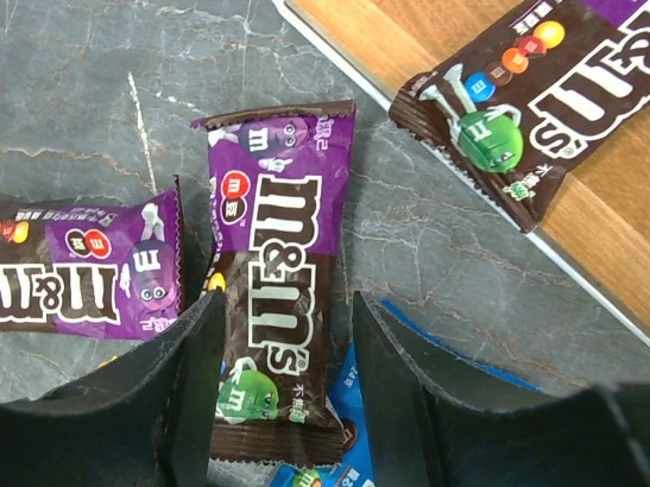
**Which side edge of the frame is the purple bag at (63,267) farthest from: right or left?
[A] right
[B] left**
[A] right

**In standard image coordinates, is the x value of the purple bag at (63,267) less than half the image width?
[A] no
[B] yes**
[B] yes

